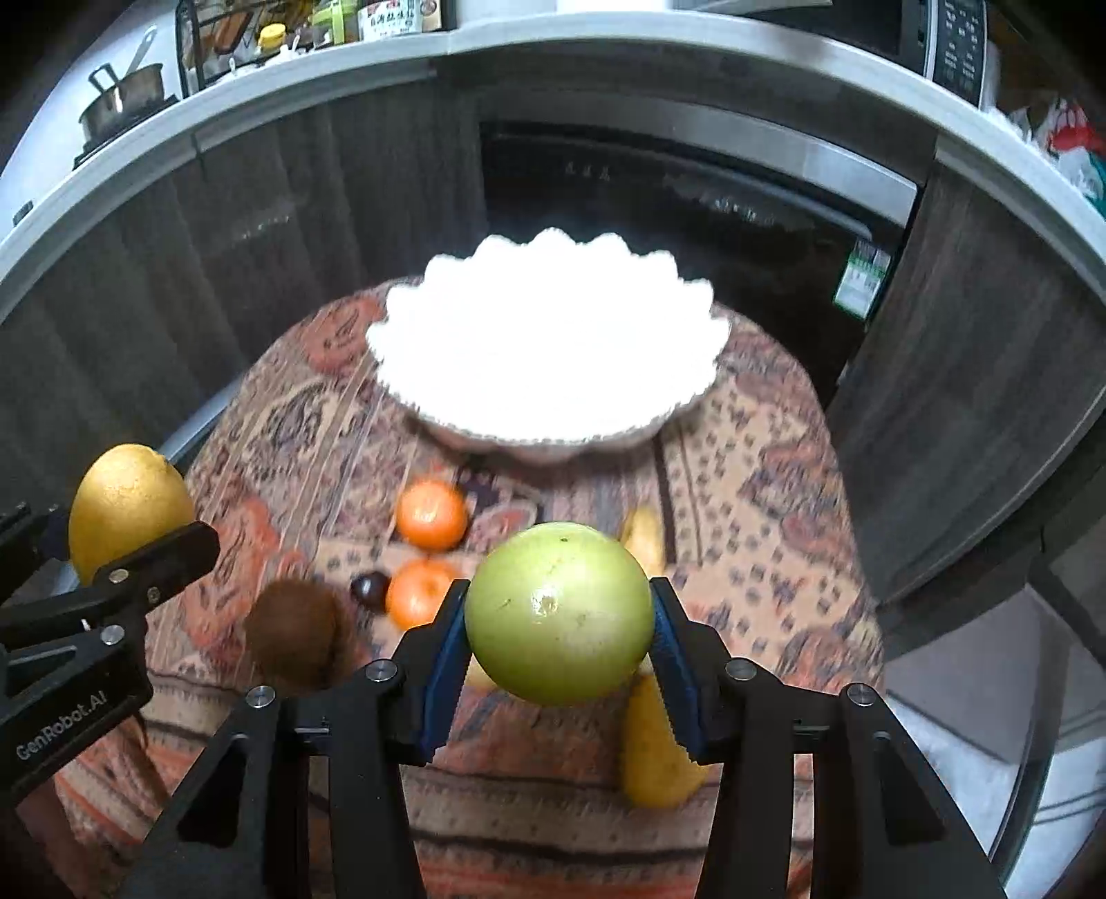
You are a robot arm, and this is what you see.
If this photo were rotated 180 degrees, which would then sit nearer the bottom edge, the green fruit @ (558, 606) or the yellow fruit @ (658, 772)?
the green fruit
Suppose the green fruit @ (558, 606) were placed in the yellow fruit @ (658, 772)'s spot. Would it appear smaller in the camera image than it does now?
yes
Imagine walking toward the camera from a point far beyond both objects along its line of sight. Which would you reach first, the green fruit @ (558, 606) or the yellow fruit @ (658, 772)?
the yellow fruit
